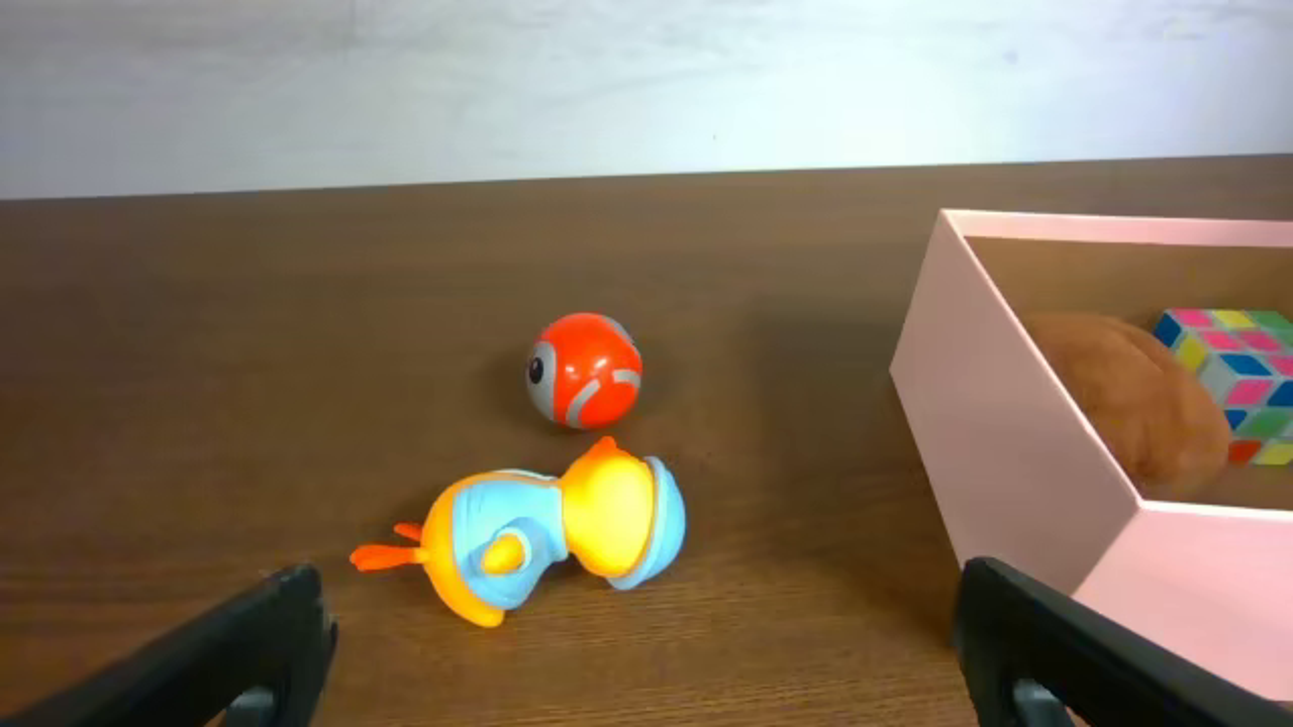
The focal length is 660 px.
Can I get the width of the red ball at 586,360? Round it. 6 cm
